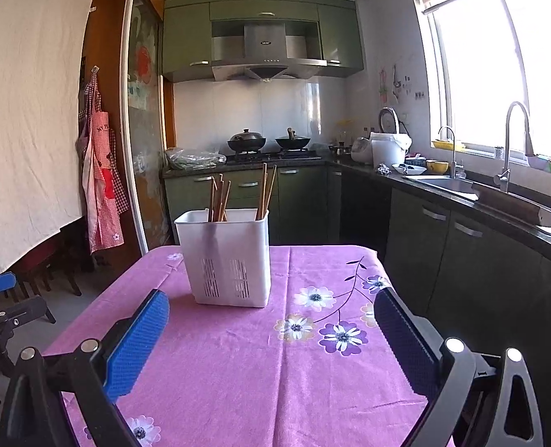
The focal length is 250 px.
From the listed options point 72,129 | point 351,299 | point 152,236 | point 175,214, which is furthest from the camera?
point 175,214

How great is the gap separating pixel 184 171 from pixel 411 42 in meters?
1.989

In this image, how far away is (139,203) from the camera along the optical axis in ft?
4.384

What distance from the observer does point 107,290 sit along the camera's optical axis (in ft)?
1.482

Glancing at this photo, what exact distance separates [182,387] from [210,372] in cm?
4.4

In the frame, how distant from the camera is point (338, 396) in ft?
0.782

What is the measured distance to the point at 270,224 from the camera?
2.042m

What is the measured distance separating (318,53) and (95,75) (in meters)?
1.765

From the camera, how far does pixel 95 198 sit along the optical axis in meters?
1.112

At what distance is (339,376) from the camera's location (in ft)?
0.876

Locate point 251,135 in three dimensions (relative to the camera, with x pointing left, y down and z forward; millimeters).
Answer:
(189, -716, 1968)

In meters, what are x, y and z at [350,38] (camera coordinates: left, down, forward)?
(-0.683, -1.659, 1.757)

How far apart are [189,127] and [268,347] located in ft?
7.486

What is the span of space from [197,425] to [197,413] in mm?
18

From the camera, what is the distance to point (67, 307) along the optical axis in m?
1.353

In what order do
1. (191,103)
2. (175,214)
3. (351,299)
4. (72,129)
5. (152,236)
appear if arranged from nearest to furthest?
(351,299) → (72,129) → (152,236) → (175,214) → (191,103)

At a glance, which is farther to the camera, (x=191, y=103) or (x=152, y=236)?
(x=191, y=103)

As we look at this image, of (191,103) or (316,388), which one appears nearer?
(316,388)

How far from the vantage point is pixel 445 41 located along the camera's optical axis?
3.592 ft

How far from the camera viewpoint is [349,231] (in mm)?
1676

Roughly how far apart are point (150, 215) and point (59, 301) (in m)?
1.148

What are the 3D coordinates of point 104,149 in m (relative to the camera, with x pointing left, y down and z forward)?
(0.928, -0.404, 1.103)

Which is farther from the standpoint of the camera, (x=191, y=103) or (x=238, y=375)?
(x=191, y=103)
